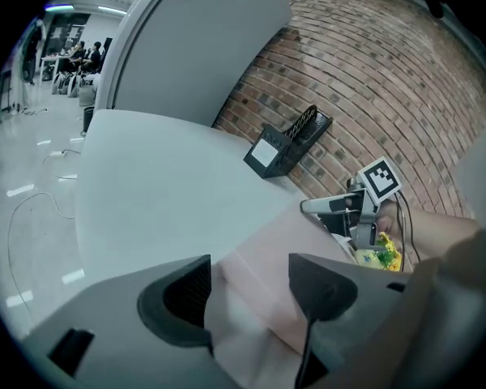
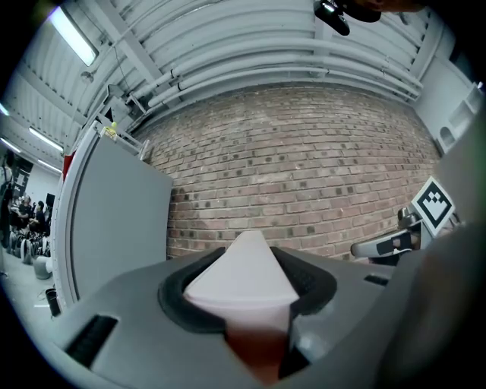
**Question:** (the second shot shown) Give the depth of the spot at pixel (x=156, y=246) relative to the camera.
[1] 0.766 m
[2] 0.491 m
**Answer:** 2

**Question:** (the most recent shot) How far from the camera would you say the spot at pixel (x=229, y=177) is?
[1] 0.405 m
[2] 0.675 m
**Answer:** 2

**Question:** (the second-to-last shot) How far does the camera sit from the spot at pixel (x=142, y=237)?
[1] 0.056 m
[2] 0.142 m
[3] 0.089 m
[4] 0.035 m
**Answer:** 3

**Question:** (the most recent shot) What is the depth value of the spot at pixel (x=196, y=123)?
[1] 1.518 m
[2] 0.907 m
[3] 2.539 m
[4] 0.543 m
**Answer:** 2

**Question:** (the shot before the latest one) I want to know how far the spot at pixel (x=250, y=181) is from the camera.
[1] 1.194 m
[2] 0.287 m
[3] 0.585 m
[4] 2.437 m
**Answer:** 2

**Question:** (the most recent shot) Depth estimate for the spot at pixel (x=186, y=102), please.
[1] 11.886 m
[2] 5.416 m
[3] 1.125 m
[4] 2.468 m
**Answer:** 3

